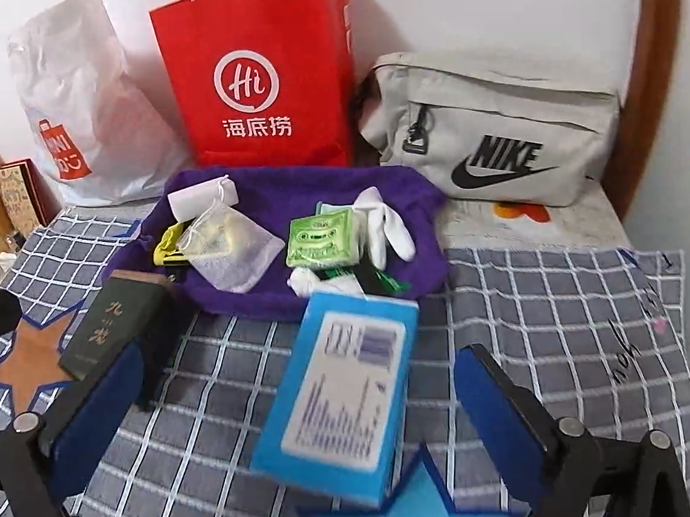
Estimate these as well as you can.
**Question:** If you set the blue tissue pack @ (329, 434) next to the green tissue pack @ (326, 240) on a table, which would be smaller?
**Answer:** green tissue pack

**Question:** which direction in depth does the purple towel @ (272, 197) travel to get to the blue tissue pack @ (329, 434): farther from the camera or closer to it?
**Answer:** closer

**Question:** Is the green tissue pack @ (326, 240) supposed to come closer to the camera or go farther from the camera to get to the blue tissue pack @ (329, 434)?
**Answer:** closer

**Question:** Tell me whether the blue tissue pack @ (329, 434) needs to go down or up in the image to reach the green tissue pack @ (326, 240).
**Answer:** up

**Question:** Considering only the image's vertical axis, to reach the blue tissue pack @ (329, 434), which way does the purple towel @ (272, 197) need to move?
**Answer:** down

